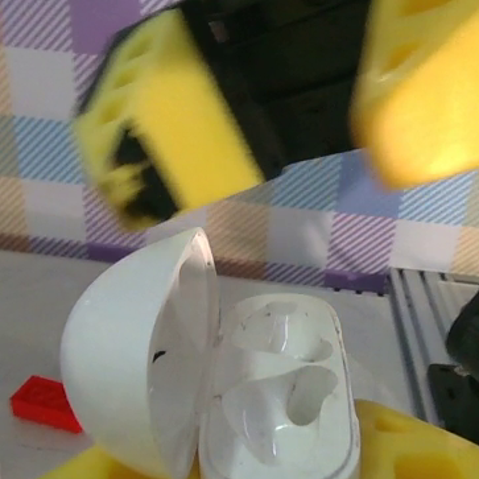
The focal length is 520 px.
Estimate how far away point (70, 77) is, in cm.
65.6
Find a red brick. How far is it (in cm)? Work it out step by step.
Position in the image: (46, 403)
Endpoints: (43, 423), (56, 380)
Size in the image = sqrt((56 - 43)^2 + (423 - 380)^2) = 45 px
Actual size: about 3.6 cm
Depth = focal length * actual size / size in the image = 520 * 3.6 / 45 = 41.6 cm
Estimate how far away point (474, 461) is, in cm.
6.6
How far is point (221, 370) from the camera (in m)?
0.072
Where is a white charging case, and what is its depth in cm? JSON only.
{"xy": [277, 416], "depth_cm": 6.4}
